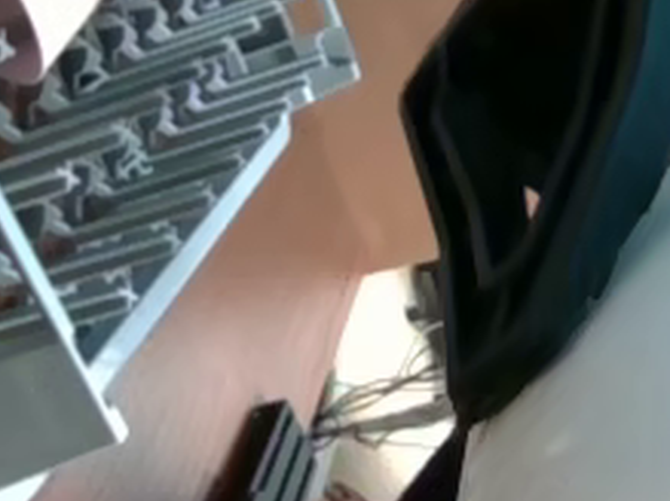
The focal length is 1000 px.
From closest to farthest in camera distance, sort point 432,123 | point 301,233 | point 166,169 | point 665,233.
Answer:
point 665,233
point 432,123
point 166,169
point 301,233

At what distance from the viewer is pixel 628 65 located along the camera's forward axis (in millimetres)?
104

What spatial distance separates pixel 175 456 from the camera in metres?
0.594

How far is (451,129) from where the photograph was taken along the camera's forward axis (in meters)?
0.140

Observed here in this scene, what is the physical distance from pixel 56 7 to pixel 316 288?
1.735ft

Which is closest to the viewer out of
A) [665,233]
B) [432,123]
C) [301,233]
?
[665,233]

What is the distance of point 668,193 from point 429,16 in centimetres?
82.4

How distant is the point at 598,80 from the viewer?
0.109 metres

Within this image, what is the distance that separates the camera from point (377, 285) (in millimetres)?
1056

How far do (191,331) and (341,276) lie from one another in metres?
0.319

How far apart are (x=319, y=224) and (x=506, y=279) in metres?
0.828

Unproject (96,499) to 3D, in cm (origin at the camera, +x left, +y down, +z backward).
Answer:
(11.9, 12.6, -51.5)

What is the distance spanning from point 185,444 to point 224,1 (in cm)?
34.0

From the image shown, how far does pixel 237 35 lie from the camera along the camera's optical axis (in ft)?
2.349

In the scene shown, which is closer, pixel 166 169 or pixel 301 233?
pixel 166 169

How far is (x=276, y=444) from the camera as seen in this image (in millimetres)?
690

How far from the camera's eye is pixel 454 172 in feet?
0.439

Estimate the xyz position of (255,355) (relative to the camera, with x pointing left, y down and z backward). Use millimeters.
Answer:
(56, 77, -734)

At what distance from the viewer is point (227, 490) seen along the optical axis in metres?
0.641

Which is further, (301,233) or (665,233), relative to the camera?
(301,233)

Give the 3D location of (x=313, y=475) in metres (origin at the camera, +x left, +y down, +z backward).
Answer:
(0.014, 0.164, -0.729)

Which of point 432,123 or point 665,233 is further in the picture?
point 432,123

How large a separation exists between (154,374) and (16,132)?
0.167m
